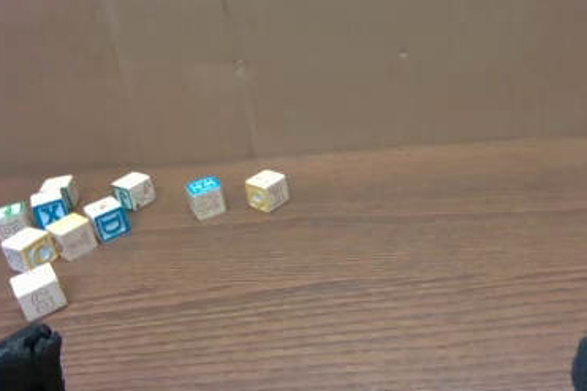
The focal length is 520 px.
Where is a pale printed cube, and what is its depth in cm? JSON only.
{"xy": [71, 231], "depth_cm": 47.3}
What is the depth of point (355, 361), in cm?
33.1
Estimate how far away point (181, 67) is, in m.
0.613
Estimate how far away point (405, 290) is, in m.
0.388
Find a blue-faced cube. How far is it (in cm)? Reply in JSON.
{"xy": [106, 214], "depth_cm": 49.6}
